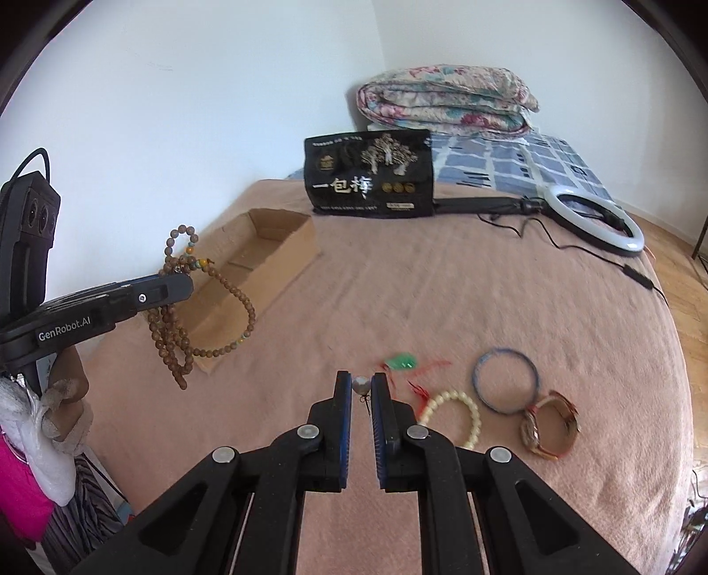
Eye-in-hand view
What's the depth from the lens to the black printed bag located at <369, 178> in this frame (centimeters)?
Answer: 43.8 centimeters
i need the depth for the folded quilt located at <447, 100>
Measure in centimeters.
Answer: 79.8 centimeters
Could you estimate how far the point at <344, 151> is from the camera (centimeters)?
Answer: 42.7 centimeters
